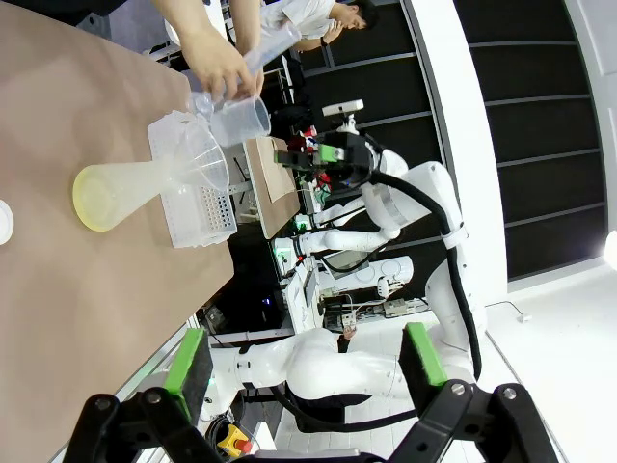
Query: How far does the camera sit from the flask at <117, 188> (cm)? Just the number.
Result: 45.9
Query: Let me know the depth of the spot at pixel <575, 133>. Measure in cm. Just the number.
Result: 395.1
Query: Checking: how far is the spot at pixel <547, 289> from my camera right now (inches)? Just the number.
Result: 162.0
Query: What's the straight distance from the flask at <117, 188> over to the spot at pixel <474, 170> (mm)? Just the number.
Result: 4697
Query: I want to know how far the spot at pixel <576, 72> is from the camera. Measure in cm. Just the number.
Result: 372.4
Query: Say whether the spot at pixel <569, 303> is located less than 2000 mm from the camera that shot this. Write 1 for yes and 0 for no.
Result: 0
